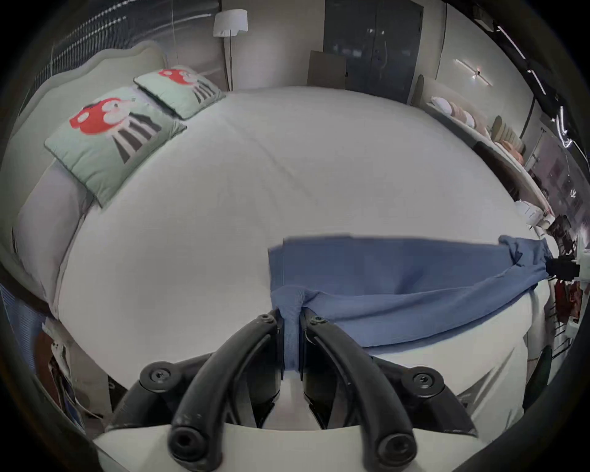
Guess how far the spot at [178, 214] is from the lens. Roughly is fine. -> about 24cm
So how far away from us is the spot at [349, 93] in this picture? Roughly is fine. -> about 86cm
Estimate the true distance between the spot at [263, 171] and the spot at [178, 214]. Roughly is fine. -> about 17cm
